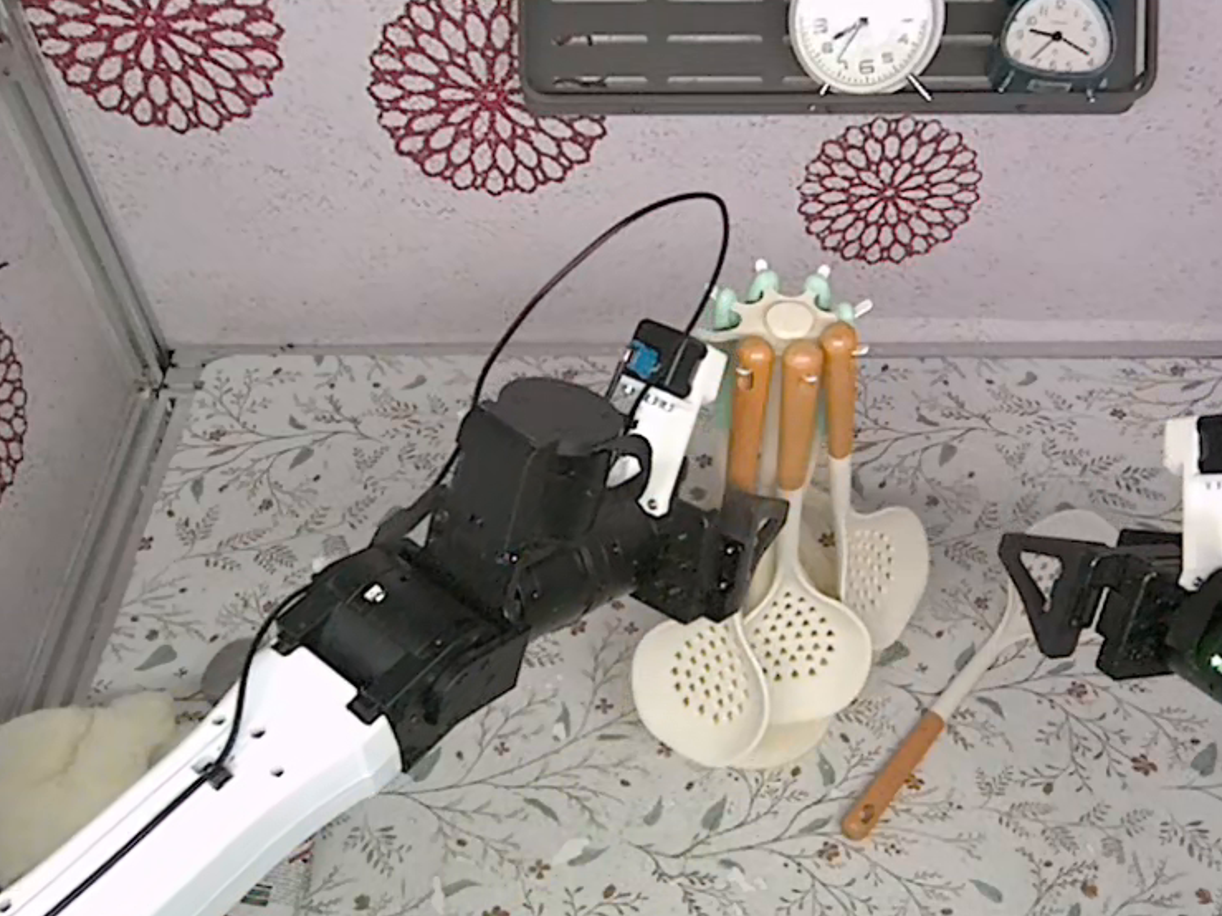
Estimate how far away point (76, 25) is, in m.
1.007
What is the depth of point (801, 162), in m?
1.119
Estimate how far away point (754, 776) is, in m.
0.952
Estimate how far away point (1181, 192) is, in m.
1.145
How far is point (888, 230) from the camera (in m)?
1.185
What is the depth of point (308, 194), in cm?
113.4
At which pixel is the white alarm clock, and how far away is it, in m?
(868, 5), 0.889 m
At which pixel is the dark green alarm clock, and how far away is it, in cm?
(1060, 32), 91.5 cm
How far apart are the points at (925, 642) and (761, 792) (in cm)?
19.8
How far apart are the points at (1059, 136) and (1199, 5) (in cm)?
15.6
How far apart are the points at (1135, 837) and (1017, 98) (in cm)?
56.2
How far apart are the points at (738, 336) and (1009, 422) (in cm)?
57.5
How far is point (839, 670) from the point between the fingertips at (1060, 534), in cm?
21.8
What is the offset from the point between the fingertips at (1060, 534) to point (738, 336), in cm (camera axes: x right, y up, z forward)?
-19.5, 11.3, -4.8
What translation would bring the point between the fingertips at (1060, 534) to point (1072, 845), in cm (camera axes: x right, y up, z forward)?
6.5, -24.1, 18.3
